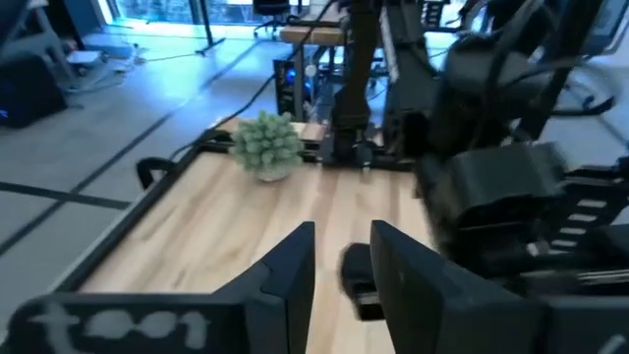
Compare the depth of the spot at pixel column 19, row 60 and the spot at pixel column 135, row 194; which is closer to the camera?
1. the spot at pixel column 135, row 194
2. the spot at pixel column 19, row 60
1.
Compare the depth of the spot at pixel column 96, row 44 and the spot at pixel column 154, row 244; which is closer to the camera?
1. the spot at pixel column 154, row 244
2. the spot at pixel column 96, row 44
1.
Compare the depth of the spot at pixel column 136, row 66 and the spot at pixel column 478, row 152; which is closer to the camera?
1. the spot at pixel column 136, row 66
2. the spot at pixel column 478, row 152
2.
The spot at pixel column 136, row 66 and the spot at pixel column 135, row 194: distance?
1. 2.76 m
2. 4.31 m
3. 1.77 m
1.
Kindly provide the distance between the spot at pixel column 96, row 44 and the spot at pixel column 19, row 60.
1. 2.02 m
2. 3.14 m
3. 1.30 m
1.
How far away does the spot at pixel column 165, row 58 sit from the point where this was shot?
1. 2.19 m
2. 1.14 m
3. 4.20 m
3.
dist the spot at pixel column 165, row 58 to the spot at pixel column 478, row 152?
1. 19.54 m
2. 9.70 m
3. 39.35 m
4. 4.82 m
4.
